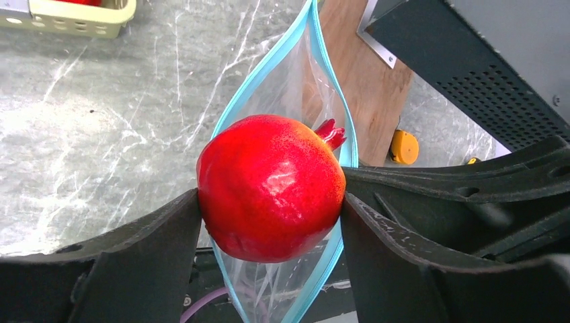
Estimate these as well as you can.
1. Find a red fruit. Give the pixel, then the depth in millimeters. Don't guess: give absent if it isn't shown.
(269, 168), 111 mm
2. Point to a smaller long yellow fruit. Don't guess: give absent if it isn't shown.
absent
